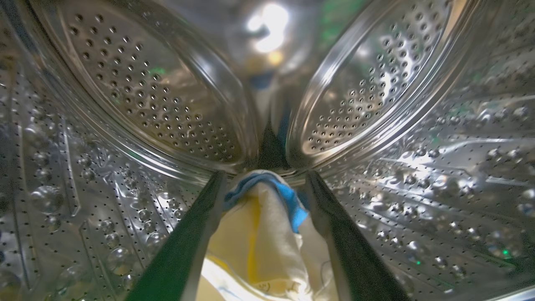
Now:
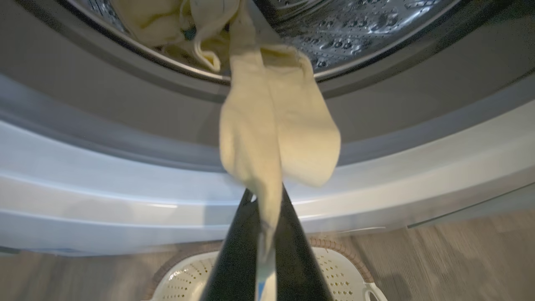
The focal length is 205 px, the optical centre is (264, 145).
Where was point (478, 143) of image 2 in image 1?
out of view
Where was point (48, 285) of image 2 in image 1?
out of view
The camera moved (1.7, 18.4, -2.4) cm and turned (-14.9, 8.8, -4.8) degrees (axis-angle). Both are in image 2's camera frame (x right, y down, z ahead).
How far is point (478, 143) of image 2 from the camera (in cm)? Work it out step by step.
Same point in image 1: out of view, so can't triangulate
Estimated depth ≈ 14.8 cm
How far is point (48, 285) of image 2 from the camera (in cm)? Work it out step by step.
Same point in image 1: out of view, so can't triangulate
Estimated depth ≈ 32.2 cm
